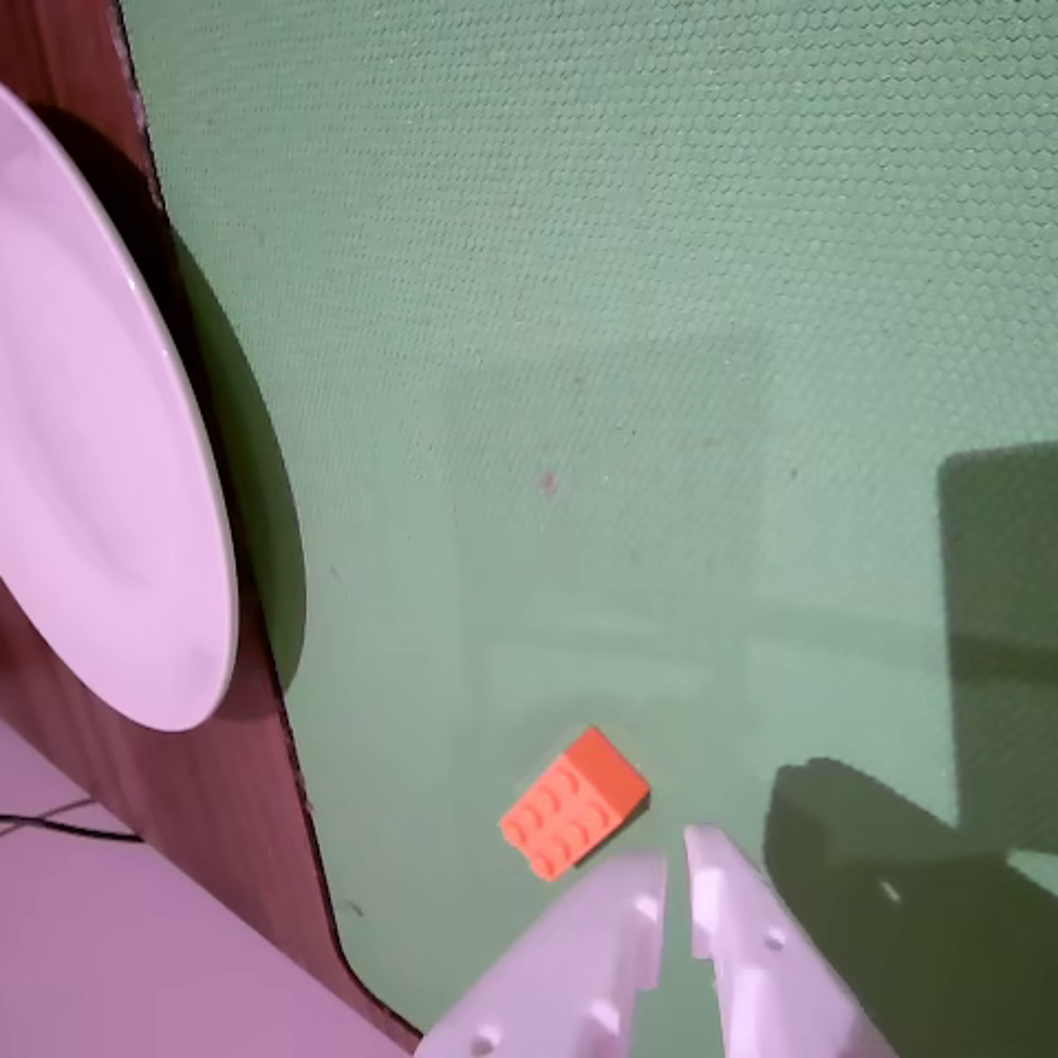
The breadth of the block at pixel [574, 805] is about 0.018 m.
In terms of distance to the camera, between the plate at pixel [73, 441] and the block at pixel [574, 805] the larger belongs to the plate.
